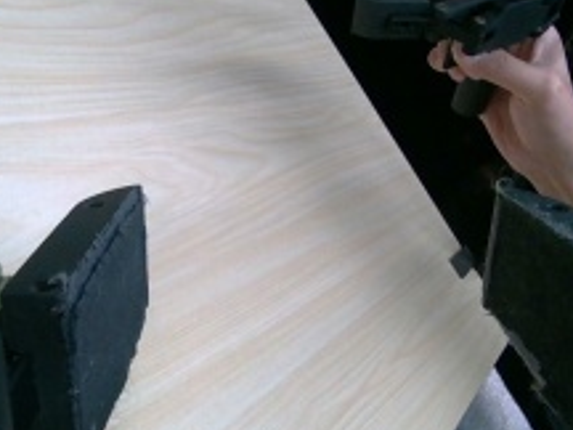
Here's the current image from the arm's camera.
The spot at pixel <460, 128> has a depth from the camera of 1282 mm.
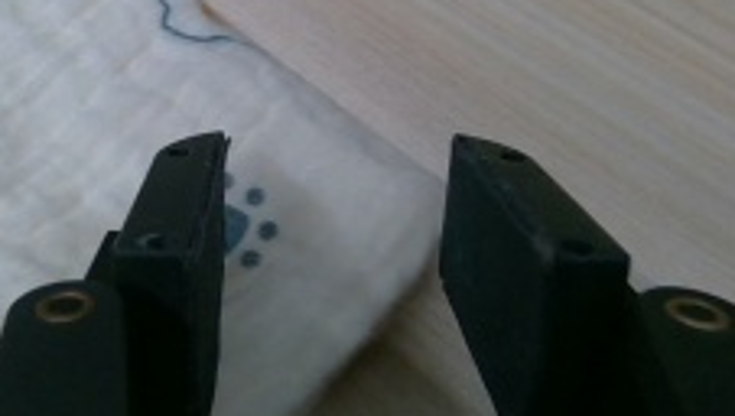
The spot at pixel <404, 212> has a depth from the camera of 115 mm.
